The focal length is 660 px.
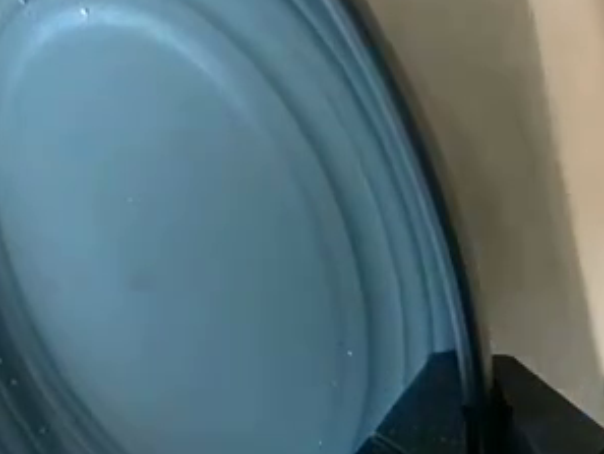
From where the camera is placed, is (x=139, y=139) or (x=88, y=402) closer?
(x=139, y=139)

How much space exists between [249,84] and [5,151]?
79mm

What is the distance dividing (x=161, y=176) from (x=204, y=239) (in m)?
0.016

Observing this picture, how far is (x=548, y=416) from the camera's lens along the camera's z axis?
0.076 m

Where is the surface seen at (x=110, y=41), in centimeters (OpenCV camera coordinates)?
(-3.8, -3.8, 14.7)

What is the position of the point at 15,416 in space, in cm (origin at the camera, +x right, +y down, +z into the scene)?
(-7.8, 5.3, 19.5)

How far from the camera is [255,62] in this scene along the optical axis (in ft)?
0.418

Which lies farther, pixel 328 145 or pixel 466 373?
pixel 328 145

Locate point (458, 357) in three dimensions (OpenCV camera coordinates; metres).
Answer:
(0.024, 0.020, 0.099)

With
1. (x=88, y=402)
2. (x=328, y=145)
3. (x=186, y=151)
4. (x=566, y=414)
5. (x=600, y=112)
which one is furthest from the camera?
(x=600, y=112)

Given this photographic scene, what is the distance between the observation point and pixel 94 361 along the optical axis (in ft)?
0.584

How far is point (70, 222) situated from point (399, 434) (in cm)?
12.0

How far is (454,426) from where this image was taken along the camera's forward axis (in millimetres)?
75

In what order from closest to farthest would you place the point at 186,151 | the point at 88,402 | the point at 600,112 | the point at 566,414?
the point at 566,414 < the point at 186,151 < the point at 88,402 < the point at 600,112

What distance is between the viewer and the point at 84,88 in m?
0.156

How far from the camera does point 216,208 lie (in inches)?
5.65

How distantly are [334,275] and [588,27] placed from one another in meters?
0.167

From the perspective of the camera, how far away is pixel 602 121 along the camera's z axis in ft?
0.780

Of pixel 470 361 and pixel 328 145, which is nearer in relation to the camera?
pixel 470 361

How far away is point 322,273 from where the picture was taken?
13.2 cm

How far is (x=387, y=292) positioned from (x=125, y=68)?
7.3 cm

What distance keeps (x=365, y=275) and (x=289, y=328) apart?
0.024 m

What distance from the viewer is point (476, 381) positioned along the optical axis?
0.090m
